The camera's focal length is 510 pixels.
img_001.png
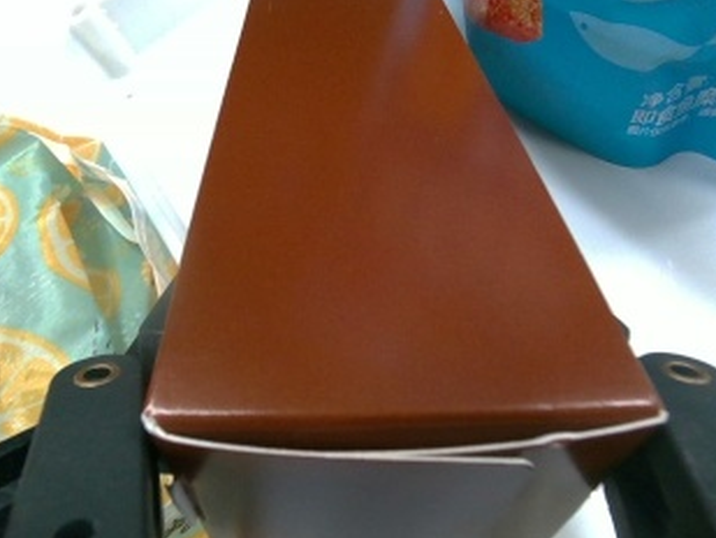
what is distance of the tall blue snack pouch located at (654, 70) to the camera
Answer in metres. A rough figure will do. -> 0.14 m.
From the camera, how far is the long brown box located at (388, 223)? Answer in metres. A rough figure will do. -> 0.08 m.
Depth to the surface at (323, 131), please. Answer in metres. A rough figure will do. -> 0.10 m.
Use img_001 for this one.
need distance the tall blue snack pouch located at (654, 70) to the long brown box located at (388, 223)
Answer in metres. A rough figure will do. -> 0.10 m.
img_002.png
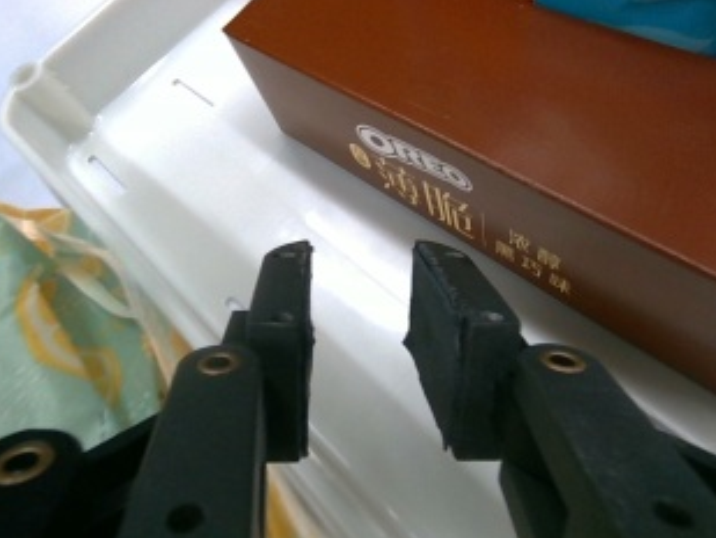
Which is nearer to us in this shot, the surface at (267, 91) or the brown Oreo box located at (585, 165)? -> The brown Oreo box located at (585, 165).
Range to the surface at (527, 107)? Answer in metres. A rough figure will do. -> 0.13 m.
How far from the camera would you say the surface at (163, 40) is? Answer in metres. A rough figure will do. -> 0.25 m.
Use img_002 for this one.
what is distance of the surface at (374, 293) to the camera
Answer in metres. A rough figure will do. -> 0.17 m.
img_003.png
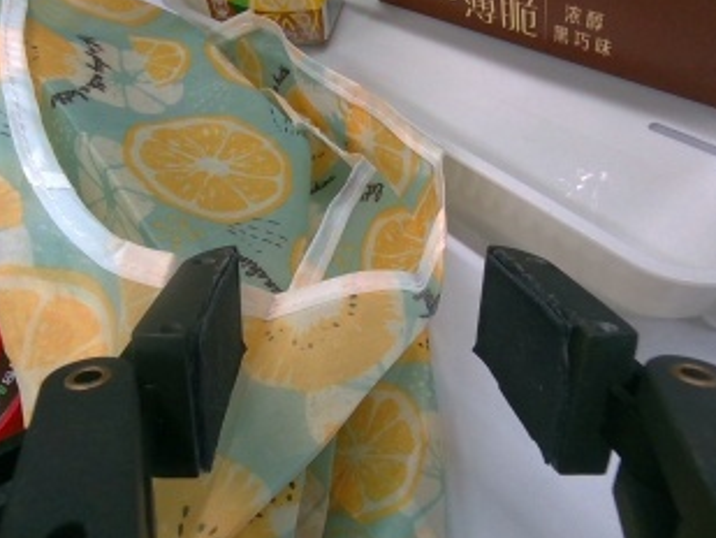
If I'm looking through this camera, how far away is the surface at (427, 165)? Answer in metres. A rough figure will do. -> 0.16 m.
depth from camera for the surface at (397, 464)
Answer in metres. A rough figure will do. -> 0.15 m.
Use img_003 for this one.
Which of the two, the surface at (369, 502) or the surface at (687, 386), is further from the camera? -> The surface at (369, 502).
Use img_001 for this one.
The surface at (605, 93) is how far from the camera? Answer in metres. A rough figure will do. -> 0.15 m.
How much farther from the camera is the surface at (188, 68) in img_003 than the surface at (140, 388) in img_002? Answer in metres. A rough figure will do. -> 0.05 m.
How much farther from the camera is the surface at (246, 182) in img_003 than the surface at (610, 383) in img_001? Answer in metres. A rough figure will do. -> 0.09 m.
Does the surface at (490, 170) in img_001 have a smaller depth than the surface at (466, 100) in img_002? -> Yep.
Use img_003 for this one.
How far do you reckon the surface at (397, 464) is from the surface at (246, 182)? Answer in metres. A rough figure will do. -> 0.10 m.
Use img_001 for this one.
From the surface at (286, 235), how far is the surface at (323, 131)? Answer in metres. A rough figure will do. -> 0.03 m.
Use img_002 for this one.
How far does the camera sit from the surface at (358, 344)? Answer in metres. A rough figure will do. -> 0.17 m.
